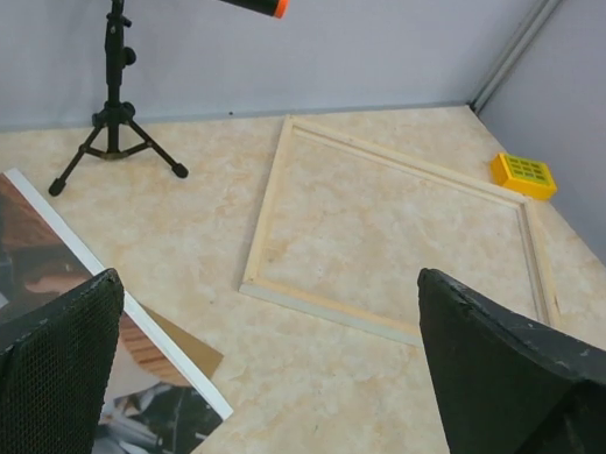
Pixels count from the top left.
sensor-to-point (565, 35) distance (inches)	35.5
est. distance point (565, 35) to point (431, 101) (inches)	9.9
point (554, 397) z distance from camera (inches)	3.2
